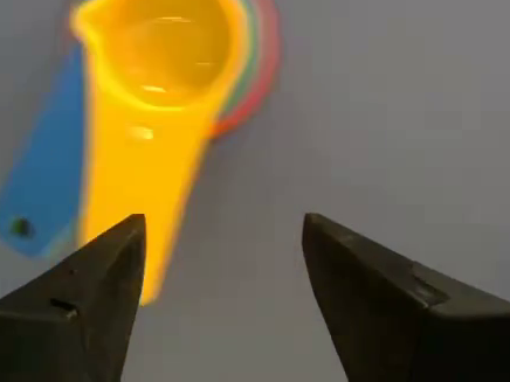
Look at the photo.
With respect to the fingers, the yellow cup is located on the left.
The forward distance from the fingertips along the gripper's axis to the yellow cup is 59mm.
